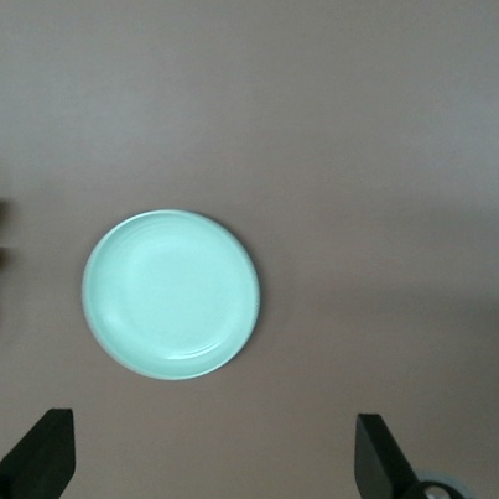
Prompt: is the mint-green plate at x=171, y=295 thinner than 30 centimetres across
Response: yep

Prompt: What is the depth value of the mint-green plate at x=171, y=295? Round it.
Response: approx. 57 centimetres

